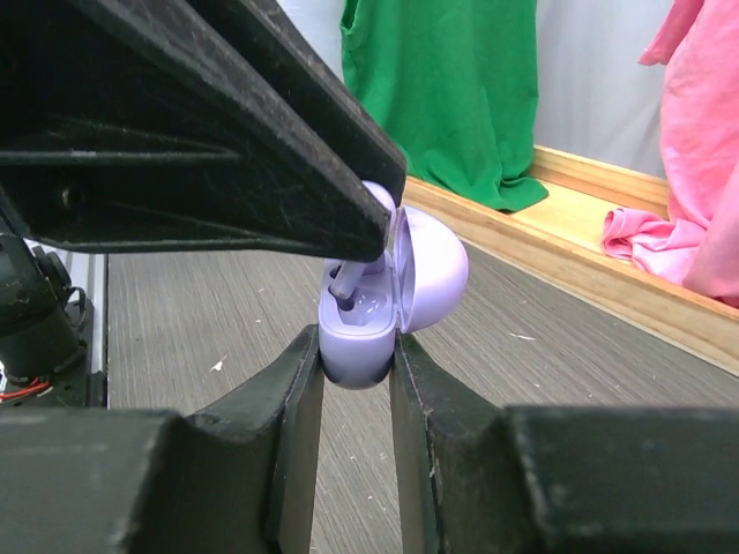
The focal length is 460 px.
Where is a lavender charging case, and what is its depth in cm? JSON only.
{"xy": [407, 291], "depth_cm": 11.3}
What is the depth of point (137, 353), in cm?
45.2
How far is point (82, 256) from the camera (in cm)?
61.6
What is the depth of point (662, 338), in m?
0.417
